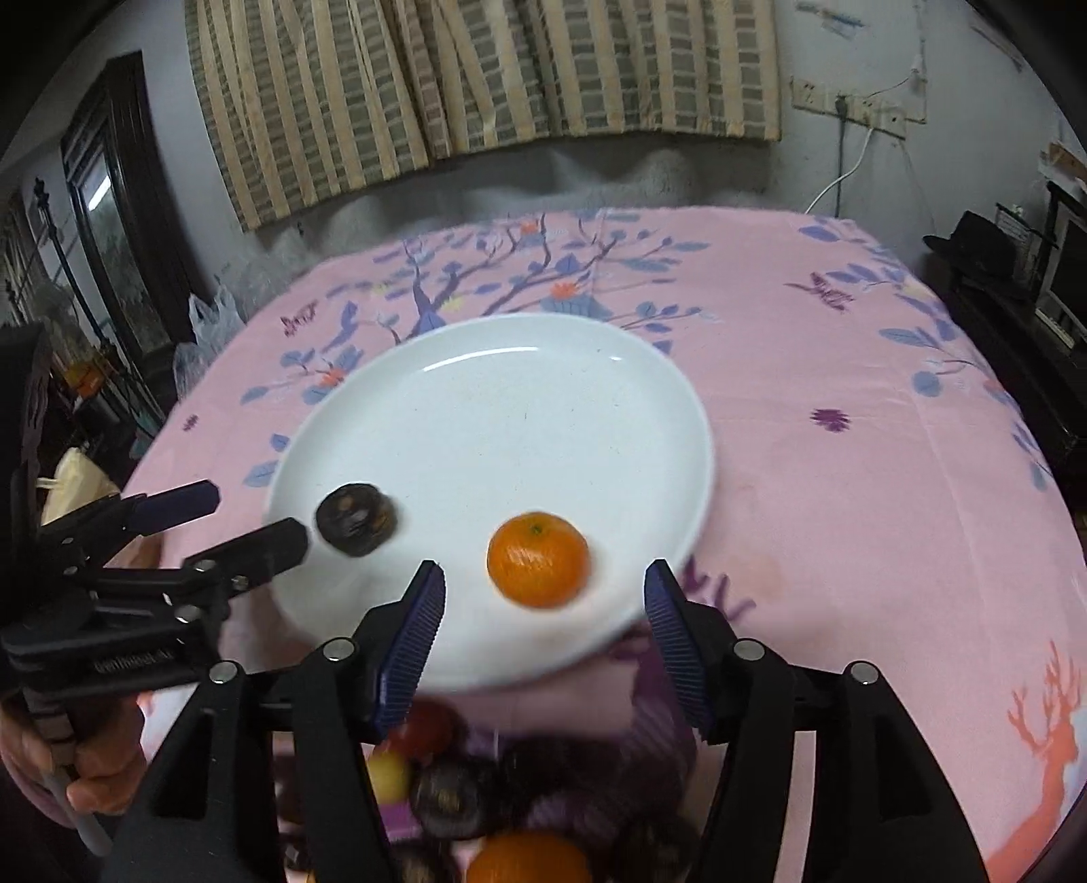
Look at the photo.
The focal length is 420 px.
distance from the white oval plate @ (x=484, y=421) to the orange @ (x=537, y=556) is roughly 0.127 m
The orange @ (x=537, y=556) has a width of 0.042 m.
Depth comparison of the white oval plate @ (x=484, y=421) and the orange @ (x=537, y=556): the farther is the white oval plate.
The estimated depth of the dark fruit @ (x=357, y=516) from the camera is 0.200 m.
